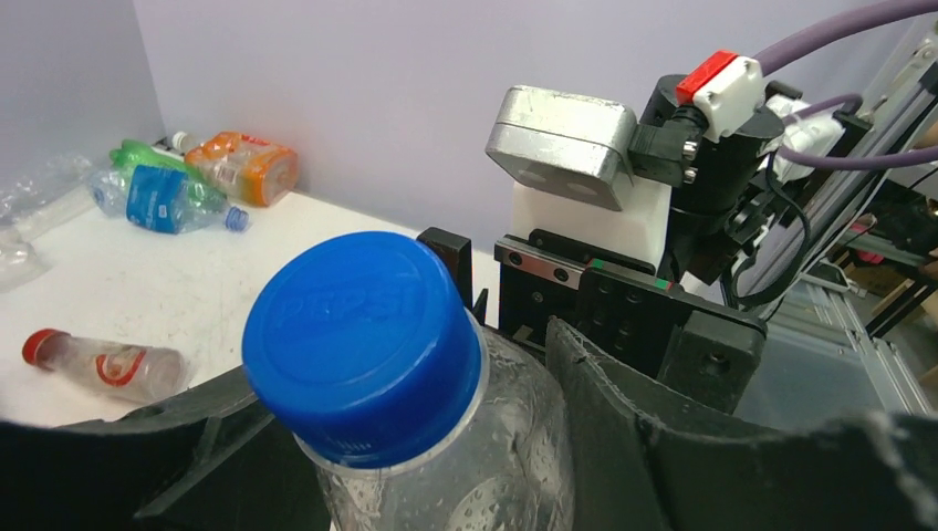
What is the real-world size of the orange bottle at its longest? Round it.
22 cm
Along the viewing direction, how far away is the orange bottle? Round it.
73 cm
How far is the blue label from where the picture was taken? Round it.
66 cm
